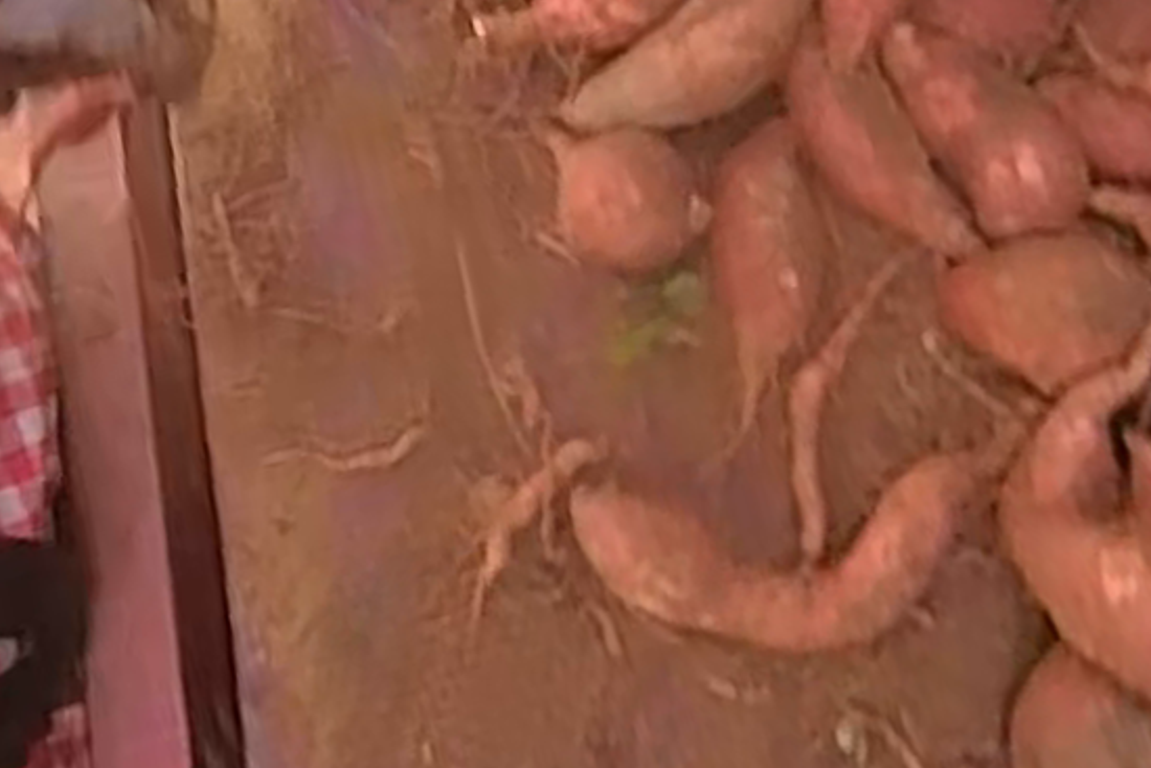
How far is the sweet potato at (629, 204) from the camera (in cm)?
63.0
